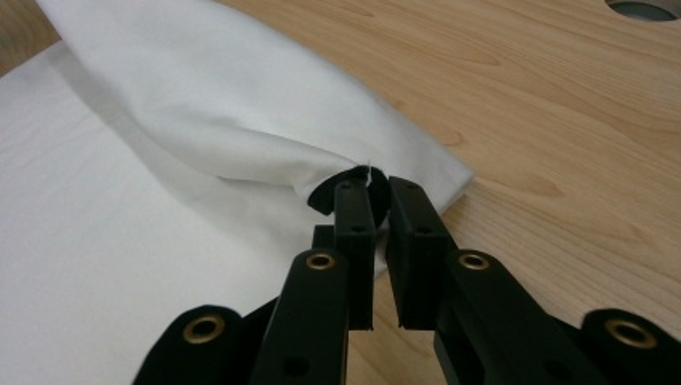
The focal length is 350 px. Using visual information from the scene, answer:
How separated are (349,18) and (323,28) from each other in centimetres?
2.0

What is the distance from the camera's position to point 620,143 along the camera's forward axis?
0.17 metres

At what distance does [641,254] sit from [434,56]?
0.489 feet

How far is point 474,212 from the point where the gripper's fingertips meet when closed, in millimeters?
70

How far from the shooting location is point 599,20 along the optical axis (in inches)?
8.45

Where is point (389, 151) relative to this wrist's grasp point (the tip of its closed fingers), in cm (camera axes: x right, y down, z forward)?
(0.9, -2.1, 1.0)

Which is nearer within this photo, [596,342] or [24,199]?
[596,342]

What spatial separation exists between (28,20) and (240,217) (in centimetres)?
27.3

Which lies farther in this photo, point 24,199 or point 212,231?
point 24,199

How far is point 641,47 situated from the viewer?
19.8cm

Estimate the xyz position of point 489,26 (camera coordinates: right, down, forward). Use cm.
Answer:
(9.7, -10.8, 22.6)

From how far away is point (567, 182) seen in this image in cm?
16.1

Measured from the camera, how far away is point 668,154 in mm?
160

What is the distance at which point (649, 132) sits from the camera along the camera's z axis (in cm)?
16.8

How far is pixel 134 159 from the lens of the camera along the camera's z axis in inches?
8.09

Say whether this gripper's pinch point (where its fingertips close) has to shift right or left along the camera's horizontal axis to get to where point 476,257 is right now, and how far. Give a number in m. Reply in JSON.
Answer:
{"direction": "right", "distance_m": 0.020}

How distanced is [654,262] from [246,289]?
0.17m

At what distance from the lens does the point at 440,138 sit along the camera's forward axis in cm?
18.4

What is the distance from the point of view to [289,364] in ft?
0.16

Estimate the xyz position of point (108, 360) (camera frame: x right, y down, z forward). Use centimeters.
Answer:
(-9.7, 7.1, 14.6)

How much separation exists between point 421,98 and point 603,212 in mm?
105

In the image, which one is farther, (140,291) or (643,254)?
(140,291)

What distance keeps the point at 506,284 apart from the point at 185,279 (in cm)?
14.1

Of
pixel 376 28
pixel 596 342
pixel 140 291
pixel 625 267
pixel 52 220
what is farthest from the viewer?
pixel 376 28

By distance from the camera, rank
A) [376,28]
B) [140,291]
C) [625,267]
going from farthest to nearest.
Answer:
1. [376,28]
2. [140,291]
3. [625,267]

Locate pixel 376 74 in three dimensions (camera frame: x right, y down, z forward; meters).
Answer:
(0.023, -0.073, 0.217)

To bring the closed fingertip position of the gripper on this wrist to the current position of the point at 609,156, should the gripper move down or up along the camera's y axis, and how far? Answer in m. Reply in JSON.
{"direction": "up", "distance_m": 0.024}
